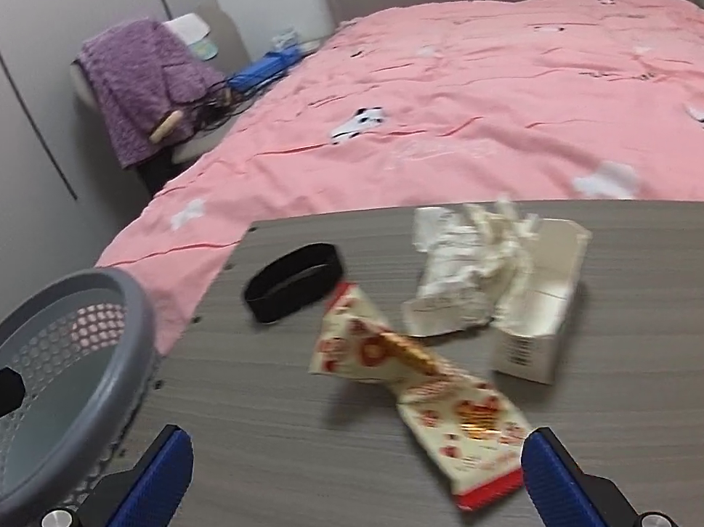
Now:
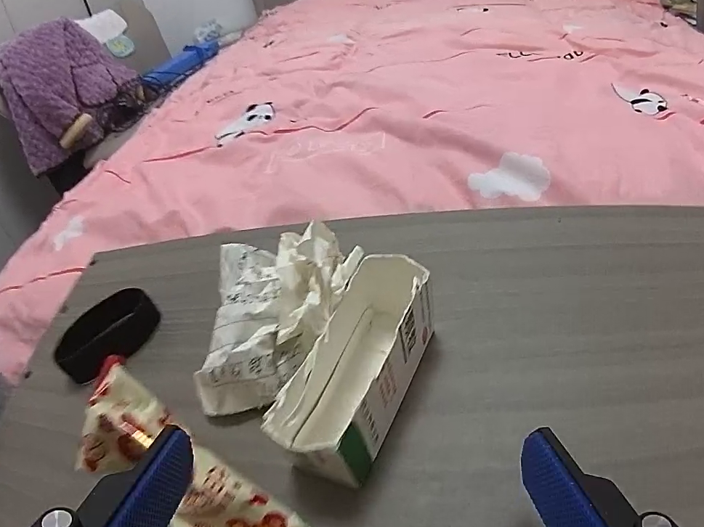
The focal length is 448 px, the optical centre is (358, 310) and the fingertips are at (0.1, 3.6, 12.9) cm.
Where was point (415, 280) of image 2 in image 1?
[579, 236]
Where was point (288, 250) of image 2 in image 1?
[480, 212]
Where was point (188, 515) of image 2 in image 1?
[418, 403]
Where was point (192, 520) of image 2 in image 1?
[420, 407]
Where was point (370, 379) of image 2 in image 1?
[557, 302]
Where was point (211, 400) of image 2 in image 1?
[419, 324]
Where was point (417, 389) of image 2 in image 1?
[574, 320]
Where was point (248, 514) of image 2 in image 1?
[475, 397]
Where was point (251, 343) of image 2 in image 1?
[460, 277]
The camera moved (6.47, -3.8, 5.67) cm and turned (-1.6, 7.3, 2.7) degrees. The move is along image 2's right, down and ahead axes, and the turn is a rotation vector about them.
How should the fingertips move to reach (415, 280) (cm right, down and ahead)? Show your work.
In image 1: (579, 236)
Lens distortion: too large to triangulate
Estimated depth ~ 16.3 cm
Right of the camera = (x - centre x) * depth / focal length = (415 - 358) * 16.3 / 448 = 2.1 cm
Down from the camera = (y - centre y) * depth / focal length = (280 - 310) * 16.3 / 448 = -1.1 cm
Offset = (right, down, depth) - fingertips = (2.1, -1.1, 16.3) - (0.1, 3.6, 12.9) = (2.0, -4.7, 3.4) cm
Would closing now pinch that exact spot? no
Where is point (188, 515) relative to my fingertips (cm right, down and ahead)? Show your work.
In image 1: (418, 403)
Lens distortion: too large to triangulate
Estimated depth ~ 13.9 cm
Right of the camera ~ -6.0 cm
Down from the camera ~ 7.3 cm
Offset = (right, down, depth) - fingertips = (-6.0, 7.3, 13.9) - (0.1, 3.6, 12.9) = (-6.1, 3.7, 1.0) cm
Would closing now pinch that exact spot? no
